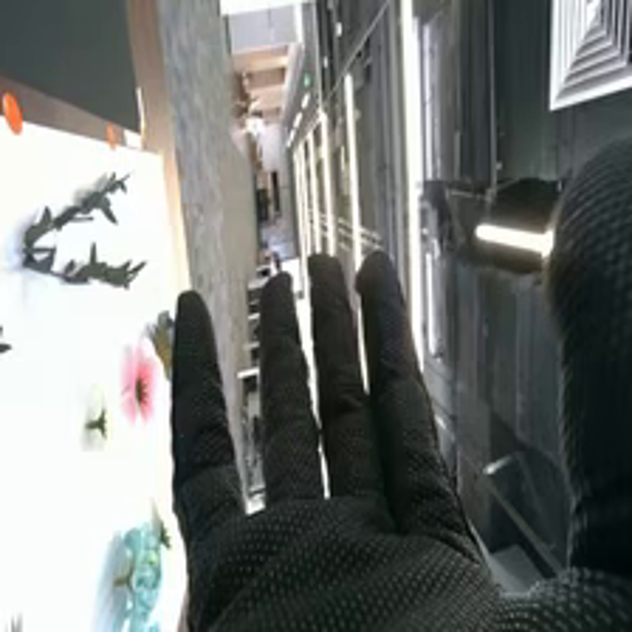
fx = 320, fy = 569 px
Input: Camera-to-surface at (1,365) range? Give it in cm.
Output: 17.7 centimetres
